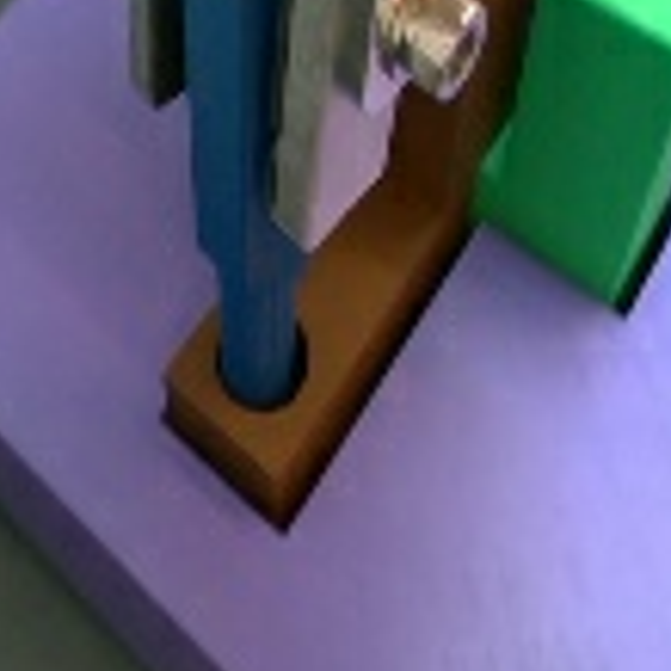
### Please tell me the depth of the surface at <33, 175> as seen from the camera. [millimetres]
230 millimetres

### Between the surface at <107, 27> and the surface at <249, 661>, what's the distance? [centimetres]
13.6 centimetres

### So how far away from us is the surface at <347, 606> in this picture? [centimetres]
18.8 centimetres

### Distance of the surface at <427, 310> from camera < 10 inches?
yep

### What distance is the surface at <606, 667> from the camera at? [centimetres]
18.5 centimetres

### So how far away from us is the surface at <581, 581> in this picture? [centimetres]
19.2 centimetres

